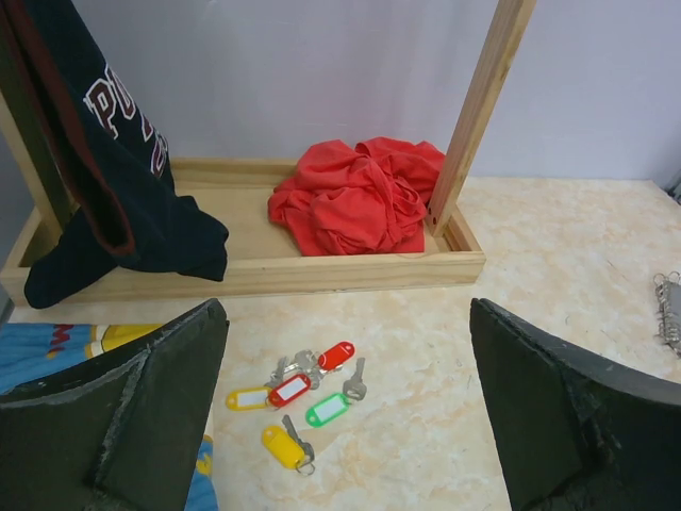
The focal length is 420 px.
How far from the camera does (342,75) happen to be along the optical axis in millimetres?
622

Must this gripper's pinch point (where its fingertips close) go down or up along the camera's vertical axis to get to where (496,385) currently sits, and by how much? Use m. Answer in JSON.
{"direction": "down", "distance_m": 0.019}

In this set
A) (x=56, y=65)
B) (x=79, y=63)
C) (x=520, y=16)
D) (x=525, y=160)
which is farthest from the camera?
(x=525, y=160)

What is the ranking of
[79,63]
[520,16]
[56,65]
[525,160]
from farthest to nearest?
1. [525,160]
2. [520,16]
3. [79,63]
4. [56,65]

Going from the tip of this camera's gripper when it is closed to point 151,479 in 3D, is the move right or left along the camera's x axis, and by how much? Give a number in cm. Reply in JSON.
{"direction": "left", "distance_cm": 4.5}

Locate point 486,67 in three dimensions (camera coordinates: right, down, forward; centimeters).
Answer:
(16.5, -22.1, 48.3)

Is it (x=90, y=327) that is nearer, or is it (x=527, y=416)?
(x=527, y=416)

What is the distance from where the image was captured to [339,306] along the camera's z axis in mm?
528

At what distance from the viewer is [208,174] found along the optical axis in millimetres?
639

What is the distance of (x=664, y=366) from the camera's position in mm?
526

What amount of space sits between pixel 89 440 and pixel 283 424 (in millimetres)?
366

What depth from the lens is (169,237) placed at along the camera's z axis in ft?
1.322

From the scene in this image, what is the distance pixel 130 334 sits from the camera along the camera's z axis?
0.429 meters

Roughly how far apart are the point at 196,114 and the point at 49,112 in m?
0.376

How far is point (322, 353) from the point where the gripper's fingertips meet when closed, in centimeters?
33.3

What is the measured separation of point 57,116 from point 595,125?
826 millimetres

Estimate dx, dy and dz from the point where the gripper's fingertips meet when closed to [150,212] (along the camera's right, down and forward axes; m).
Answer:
(-0.180, -0.059, 0.230)

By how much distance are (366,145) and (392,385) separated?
0.371m

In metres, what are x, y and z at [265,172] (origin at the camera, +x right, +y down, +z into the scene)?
(-0.127, -0.131, 0.654)

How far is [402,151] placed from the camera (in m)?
0.651

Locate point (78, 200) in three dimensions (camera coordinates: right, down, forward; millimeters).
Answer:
(-197, -41, 303)

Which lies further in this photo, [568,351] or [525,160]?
[525,160]

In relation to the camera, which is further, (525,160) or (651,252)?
(525,160)

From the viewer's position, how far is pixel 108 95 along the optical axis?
352 millimetres

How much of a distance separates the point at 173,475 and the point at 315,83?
0.608 m

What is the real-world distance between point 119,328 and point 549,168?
0.788m

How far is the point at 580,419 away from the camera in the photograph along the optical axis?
3.06 inches
